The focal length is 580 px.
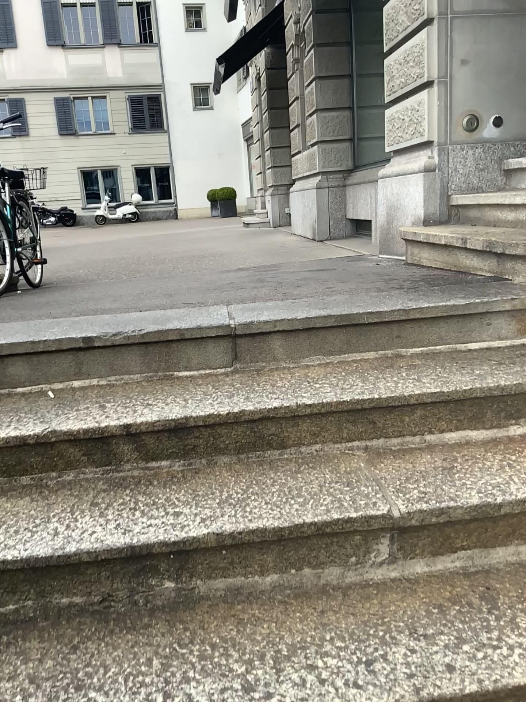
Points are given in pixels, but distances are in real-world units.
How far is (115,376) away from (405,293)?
3.47 ft

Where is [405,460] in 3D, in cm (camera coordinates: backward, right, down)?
(-160, 39, 32)

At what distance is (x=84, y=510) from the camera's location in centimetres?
143

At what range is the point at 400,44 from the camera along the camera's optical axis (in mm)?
3602

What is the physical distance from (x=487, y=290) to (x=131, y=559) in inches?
58.4

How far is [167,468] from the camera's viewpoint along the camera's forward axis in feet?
5.33

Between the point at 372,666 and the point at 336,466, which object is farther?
the point at 336,466

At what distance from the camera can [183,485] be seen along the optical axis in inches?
60.4

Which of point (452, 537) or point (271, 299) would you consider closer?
point (452, 537)

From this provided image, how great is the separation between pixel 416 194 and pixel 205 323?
218 cm

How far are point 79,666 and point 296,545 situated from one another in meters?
0.53

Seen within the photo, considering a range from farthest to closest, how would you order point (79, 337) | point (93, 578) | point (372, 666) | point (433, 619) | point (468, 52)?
point (468, 52), point (79, 337), point (93, 578), point (433, 619), point (372, 666)

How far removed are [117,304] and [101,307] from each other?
7cm

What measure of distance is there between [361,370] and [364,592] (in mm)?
707

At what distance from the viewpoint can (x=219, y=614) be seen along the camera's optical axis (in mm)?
1301

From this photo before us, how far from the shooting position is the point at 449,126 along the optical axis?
3.30 meters

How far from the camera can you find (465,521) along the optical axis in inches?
55.1

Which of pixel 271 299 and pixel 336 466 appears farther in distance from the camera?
pixel 271 299

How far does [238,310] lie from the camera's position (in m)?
2.04

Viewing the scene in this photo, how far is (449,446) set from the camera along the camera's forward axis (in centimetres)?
164

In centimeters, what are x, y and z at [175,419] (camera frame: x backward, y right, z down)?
(-163, -24, 21)

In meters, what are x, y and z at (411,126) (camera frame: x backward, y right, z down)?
(-3.60, 0.92, -1.34)

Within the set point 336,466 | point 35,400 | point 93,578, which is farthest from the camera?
point 35,400
